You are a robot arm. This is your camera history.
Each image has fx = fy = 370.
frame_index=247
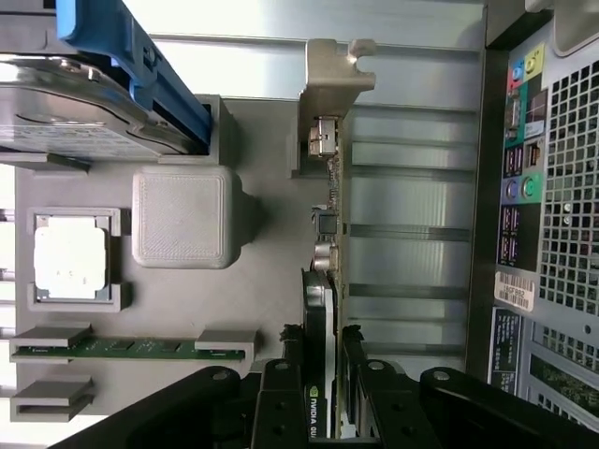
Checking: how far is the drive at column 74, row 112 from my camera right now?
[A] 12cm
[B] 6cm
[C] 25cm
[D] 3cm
[A]
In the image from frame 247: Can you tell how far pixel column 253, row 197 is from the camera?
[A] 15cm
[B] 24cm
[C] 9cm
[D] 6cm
[B]
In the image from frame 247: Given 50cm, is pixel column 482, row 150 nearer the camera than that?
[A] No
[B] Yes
[B]
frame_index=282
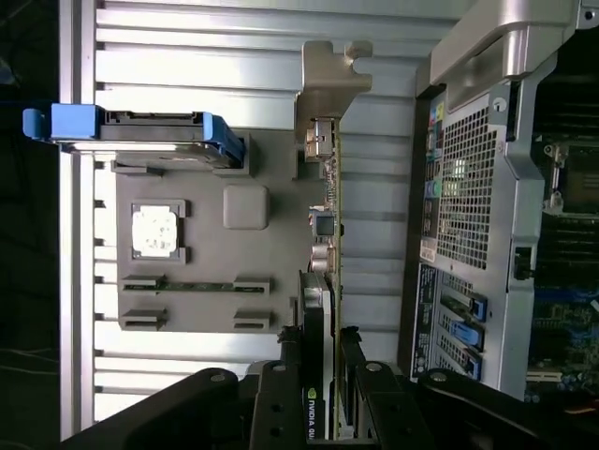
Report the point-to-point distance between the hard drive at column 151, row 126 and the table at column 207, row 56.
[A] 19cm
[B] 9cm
[A]
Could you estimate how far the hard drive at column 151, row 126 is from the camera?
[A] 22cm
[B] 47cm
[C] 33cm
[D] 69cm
[A]
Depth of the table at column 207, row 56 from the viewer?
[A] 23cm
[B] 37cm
[B]
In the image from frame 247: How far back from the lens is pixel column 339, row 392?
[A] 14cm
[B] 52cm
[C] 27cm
[A]
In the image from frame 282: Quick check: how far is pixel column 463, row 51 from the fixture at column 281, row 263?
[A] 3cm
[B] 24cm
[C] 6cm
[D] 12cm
[B]
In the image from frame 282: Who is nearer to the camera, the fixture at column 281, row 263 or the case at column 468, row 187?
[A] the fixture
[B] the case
[B]
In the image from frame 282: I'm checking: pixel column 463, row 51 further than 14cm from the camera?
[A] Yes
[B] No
[A]
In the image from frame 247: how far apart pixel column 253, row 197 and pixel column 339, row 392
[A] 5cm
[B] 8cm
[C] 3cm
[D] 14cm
[D]
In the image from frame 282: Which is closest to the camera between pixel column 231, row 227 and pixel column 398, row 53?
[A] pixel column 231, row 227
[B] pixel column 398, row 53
[A]
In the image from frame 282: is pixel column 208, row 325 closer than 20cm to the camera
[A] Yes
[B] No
[B]
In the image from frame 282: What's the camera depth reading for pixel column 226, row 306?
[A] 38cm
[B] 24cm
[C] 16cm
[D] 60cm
[A]
